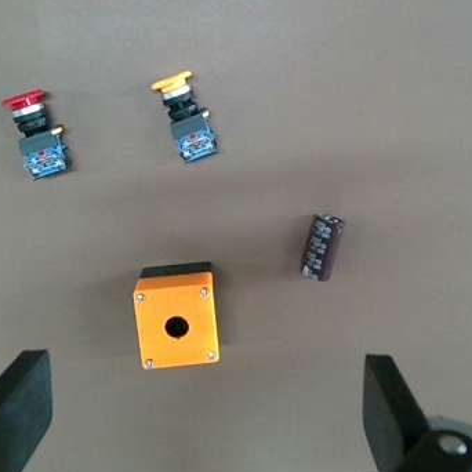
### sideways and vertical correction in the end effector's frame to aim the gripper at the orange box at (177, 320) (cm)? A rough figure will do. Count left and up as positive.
(+5, -12)

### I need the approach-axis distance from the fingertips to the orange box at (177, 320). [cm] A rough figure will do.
33

